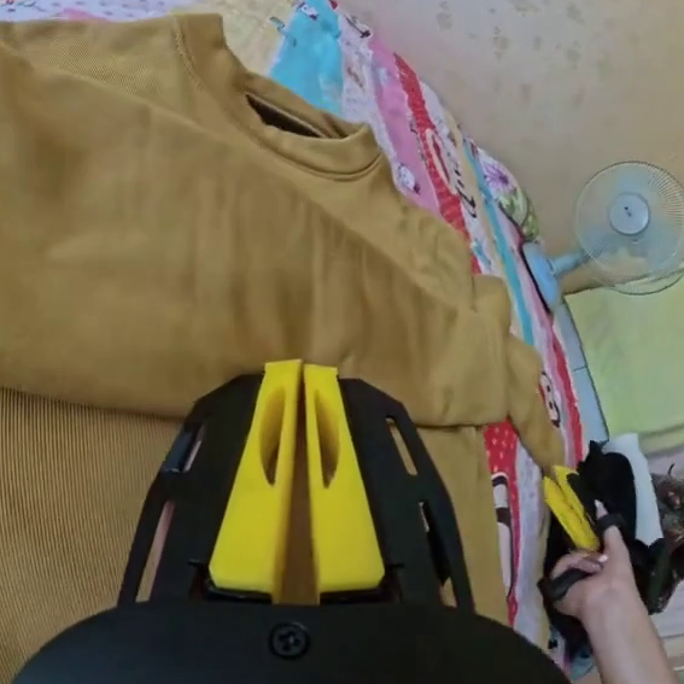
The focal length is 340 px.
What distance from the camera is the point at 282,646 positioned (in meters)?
0.041

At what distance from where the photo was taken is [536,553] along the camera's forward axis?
398 millimetres

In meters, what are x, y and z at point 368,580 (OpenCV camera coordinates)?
(0.006, 0.048, 0.058)

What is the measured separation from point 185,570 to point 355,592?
35mm

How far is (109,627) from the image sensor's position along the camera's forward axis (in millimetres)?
35

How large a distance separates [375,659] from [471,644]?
0.056 feet

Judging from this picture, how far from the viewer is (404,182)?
442 mm

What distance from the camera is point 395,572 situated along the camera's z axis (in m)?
0.060

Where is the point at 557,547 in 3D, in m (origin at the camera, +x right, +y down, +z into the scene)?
(0.394, 0.346, 0.463)

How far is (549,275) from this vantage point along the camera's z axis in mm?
1052

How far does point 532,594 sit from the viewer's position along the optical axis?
35.7 centimetres

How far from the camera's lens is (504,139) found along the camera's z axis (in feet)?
3.385

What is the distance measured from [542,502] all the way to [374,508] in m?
0.550

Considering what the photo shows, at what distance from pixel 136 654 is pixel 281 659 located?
0.080ft

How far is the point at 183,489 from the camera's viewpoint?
0.231 ft

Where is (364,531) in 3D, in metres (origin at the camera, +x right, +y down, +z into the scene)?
(0.006, 0.042, 0.068)

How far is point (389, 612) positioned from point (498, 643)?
0.022 metres

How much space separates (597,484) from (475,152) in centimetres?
103.0
